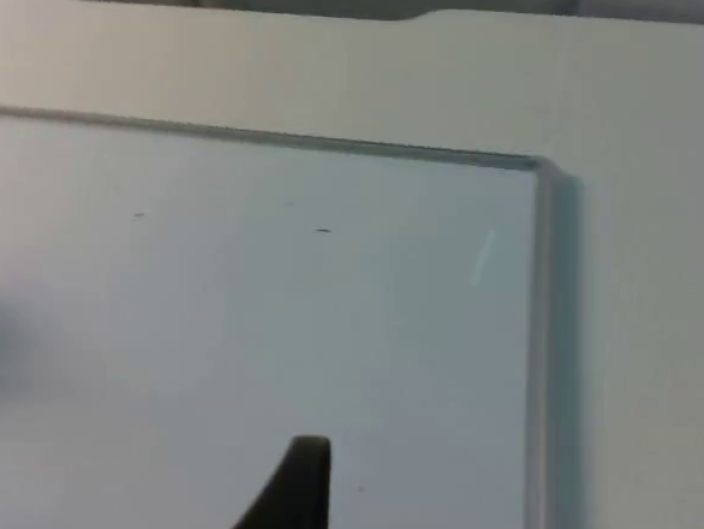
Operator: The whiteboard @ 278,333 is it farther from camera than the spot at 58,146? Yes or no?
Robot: no
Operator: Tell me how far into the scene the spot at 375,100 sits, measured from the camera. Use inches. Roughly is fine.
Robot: about 25 inches
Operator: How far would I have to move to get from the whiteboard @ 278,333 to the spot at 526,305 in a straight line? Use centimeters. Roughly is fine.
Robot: about 16 centimeters
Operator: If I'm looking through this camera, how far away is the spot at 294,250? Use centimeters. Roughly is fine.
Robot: about 51 centimeters
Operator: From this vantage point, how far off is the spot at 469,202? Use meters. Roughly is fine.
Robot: about 0.54 meters
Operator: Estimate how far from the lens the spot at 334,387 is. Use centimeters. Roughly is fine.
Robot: about 43 centimeters
